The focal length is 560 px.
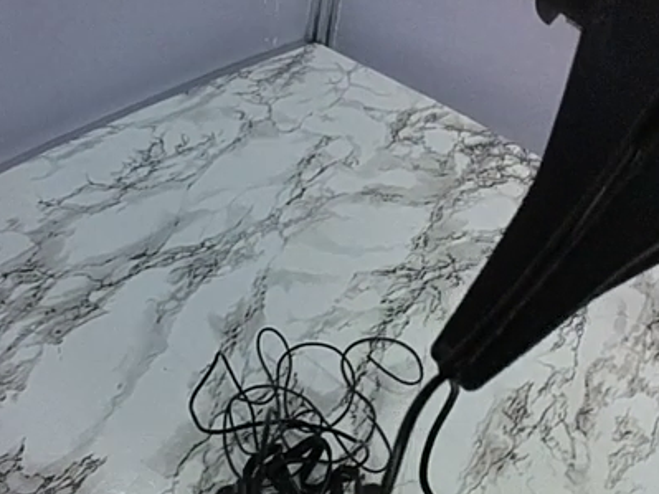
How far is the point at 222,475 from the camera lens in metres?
0.322

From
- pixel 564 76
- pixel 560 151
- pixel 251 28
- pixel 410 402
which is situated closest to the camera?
pixel 560 151

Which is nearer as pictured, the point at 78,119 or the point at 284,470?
the point at 284,470

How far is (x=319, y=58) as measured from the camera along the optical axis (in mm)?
731

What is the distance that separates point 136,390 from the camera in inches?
13.90

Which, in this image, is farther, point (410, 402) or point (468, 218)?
point (468, 218)

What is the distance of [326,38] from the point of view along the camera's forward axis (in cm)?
81.2

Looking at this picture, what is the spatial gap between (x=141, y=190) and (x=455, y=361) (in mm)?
455

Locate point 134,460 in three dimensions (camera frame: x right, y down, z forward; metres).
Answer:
(-0.120, 0.135, 0.318)

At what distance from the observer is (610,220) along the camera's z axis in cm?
7.6

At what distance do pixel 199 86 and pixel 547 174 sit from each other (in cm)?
61.8

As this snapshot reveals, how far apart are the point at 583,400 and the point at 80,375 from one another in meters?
0.371

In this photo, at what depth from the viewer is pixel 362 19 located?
30.30 inches

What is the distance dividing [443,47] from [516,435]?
1.729 ft

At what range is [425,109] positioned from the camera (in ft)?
2.185

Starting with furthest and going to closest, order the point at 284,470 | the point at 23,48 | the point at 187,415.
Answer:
the point at 23,48 → the point at 187,415 → the point at 284,470

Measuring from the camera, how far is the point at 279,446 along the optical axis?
33.9cm

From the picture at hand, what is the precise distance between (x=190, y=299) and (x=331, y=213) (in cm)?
15.7

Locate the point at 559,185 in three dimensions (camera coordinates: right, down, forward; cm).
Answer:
(3.5, -0.9, 8.0)

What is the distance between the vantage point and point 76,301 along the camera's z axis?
1.301ft

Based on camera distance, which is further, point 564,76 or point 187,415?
point 564,76

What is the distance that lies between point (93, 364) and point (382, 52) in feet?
1.987

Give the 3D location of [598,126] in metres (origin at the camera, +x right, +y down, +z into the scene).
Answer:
(0.041, -0.018, 0.076)
